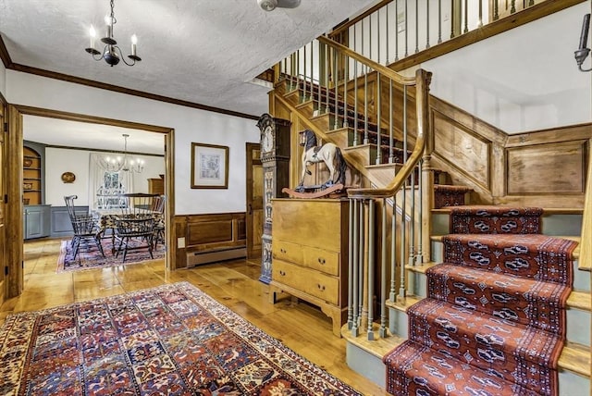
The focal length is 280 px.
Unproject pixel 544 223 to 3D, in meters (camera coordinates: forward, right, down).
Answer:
(1.96, 1.74, 0.18)

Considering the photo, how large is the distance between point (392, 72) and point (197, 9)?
160cm

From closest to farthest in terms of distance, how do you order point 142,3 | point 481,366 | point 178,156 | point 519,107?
point 481,366 → point 142,3 → point 519,107 → point 178,156

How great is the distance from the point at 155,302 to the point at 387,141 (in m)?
2.93

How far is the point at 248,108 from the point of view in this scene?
15.4 ft

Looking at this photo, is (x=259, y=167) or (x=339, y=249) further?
(x=259, y=167)

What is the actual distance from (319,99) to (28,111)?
327 cm

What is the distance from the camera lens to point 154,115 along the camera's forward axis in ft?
13.3

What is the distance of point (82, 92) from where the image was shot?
11.4ft

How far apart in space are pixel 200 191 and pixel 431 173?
357 centimetres

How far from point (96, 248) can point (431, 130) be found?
662 centimetres

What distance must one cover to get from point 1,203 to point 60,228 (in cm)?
575

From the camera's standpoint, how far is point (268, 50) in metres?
2.81

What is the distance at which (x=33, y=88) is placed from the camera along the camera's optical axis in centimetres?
317

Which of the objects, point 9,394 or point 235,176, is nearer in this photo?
point 9,394

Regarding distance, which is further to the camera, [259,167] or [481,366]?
[259,167]

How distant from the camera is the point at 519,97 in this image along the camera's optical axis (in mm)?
2467

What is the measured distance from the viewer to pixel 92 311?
2.61 meters

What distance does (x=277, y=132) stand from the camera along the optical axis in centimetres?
330

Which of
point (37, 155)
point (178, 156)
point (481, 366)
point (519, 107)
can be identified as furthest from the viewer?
point (37, 155)

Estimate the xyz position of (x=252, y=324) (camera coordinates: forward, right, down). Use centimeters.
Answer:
(236, -37, 107)

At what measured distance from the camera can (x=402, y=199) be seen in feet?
6.48

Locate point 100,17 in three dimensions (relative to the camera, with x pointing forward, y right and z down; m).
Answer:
(2.25, -1.57, -1.45)
